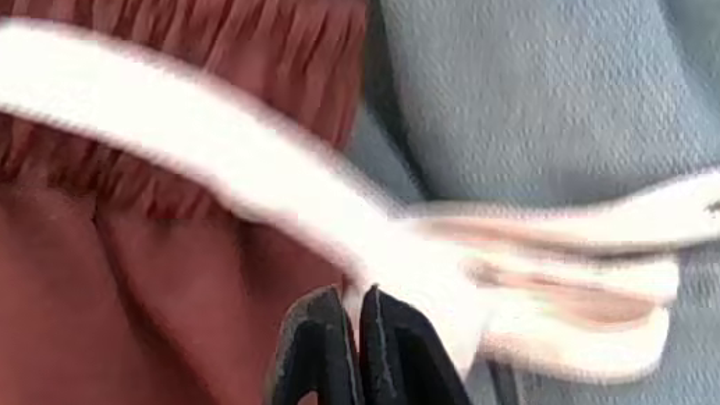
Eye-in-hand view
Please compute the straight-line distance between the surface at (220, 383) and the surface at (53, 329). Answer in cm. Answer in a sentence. They're about 2.9cm apart.
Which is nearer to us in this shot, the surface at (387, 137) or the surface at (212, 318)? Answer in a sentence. The surface at (212, 318) is in front.
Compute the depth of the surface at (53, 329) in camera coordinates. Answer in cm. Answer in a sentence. It's about 14.3cm away.
